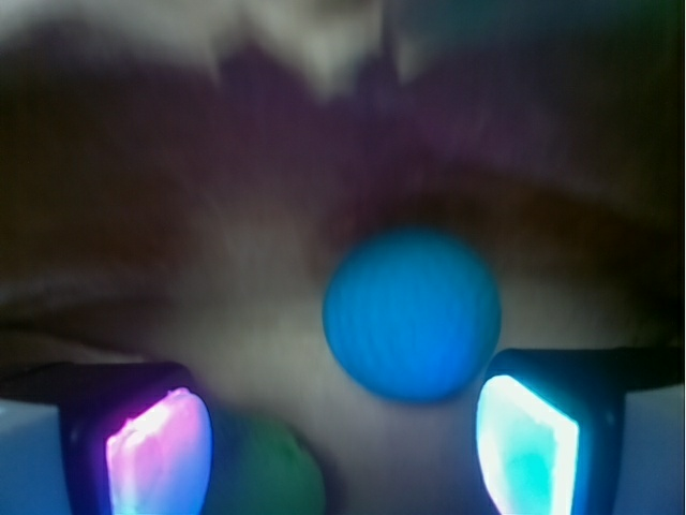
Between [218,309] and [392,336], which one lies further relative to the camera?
[218,309]

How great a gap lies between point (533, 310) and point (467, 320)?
4.1cm

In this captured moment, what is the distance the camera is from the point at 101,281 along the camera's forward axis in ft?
0.365

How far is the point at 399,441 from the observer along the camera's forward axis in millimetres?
93

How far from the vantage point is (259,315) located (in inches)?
4.25

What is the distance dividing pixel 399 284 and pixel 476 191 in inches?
1.33

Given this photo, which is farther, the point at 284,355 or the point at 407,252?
the point at 284,355

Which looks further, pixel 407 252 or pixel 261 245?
pixel 261 245

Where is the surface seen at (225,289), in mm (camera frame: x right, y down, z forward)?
(-31, 8, 109)

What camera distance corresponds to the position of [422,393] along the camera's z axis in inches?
2.87

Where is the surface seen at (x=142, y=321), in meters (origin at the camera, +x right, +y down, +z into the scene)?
(-0.059, 0.019, 0.112)

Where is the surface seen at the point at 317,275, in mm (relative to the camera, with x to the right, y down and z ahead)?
(-2, 4, 105)

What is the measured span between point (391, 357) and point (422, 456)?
40mm

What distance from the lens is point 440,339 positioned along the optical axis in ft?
0.228

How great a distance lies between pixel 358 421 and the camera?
0.096 meters

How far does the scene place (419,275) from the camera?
0.072 meters

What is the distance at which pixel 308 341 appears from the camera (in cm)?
10.4

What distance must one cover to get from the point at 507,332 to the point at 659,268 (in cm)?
4.6

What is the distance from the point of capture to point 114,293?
0.372ft

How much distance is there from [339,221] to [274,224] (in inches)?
0.69

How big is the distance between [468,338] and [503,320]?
3.5 centimetres
